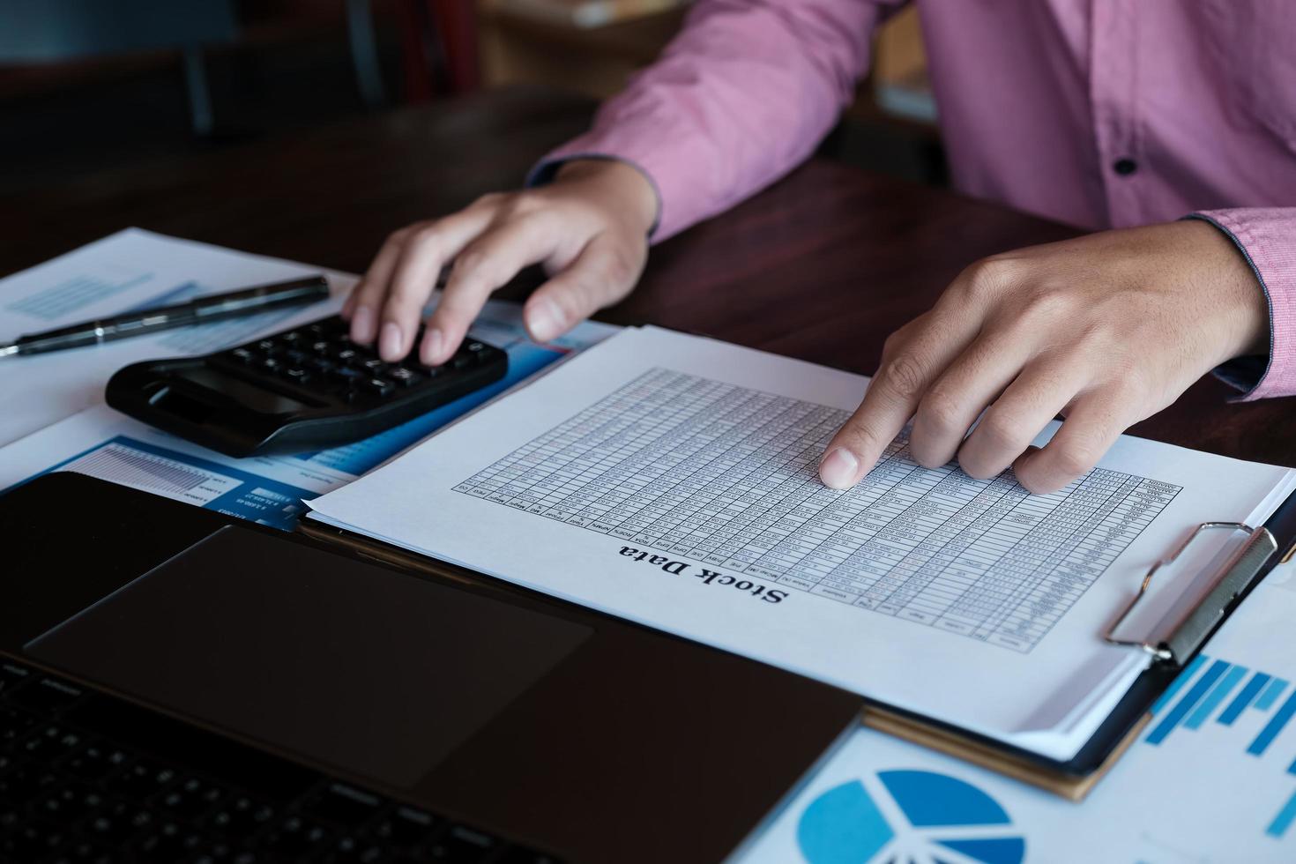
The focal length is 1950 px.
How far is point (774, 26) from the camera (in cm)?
122.6
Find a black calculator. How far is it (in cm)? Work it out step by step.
Position in the image: (297, 389)
Opposite edges: (110, 405), (507, 369)
Apparent size = √((507 - 110)² + (405 - 369)²) = 399 px
True size ≈ 17.3 cm
Depth = focal length · true size / apparent size = 1950 · 17.3 / 399 = 84.5 cm
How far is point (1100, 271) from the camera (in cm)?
80.7
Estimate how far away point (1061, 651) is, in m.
0.668
